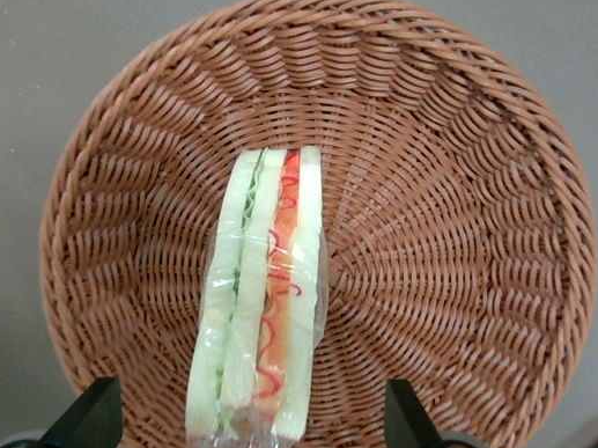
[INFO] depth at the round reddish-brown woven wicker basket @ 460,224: 273 mm
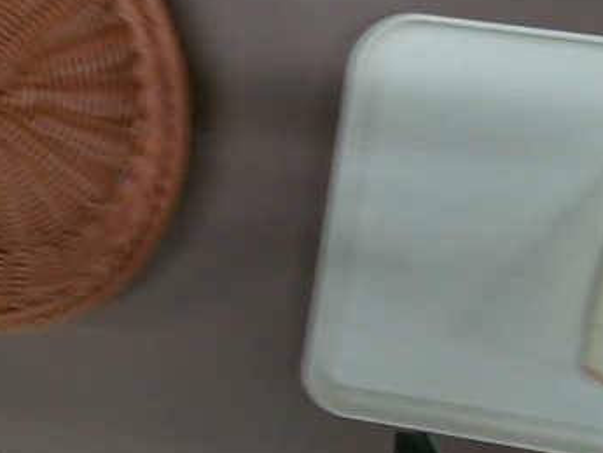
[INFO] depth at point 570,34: 374 mm
